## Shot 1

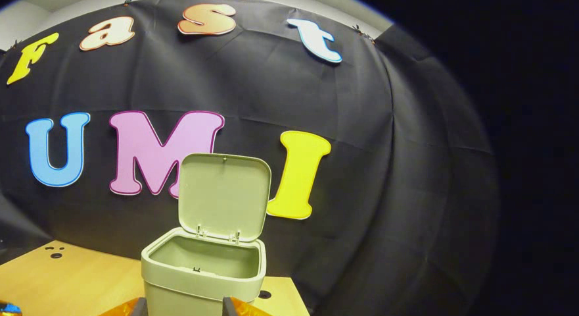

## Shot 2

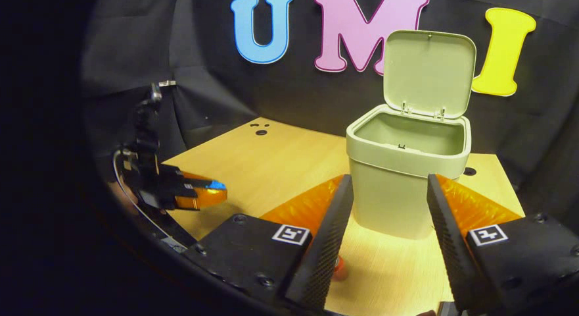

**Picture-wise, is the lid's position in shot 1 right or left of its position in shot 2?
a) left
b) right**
a) left

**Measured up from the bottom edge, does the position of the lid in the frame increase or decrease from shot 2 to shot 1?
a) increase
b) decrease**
b) decrease

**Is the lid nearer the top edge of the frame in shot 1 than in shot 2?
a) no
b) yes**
a) no

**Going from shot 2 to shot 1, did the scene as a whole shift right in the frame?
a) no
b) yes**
a) no

